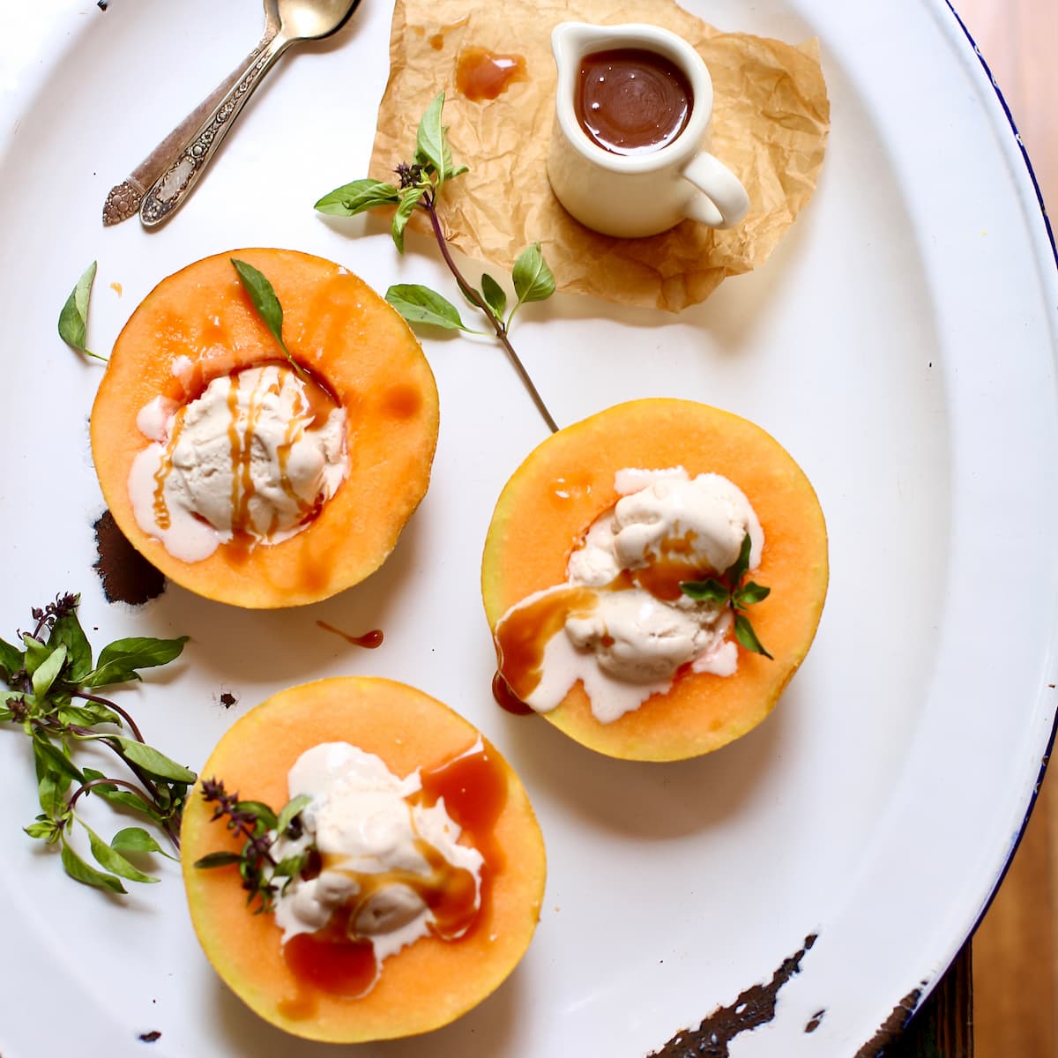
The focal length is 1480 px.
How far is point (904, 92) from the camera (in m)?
0.568
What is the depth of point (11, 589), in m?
0.558
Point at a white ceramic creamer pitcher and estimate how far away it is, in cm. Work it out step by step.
Position in the image: (640, 168)
Edge pixels: (575, 22), (678, 221)
Apparent size = sqrt((678 - 575)^2 + (221 - 22)^2) = 224 px
Actual size ≈ 8.1 cm
Depth = focal length * actual size / apparent size = 1480 * 8.1 / 224 = 53.5 cm
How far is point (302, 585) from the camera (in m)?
0.519
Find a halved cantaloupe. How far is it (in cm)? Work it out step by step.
Position in the image: (589, 493)
Edge pixels: (586, 420), (757, 721)
Apparent size = sqrt((757 - 586)^2 + (721 - 420)^2) = 346 px
Actual size ≈ 12.1 cm
Depth = focal length * actual size / apparent size = 1480 * 12.1 / 346 = 51.8 cm
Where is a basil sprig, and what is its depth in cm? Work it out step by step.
Position in the image: (427, 200)
Edge pixels: (395, 171), (556, 428)
Apparent size = sqrt((556 - 395)^2 + (428 - 171)^2) = 303 px
Actual size ≈ 11.5 cm
Depth = focal length * actual size / apparent size = 1480 * 11.5 / 303 = 56.2 cm
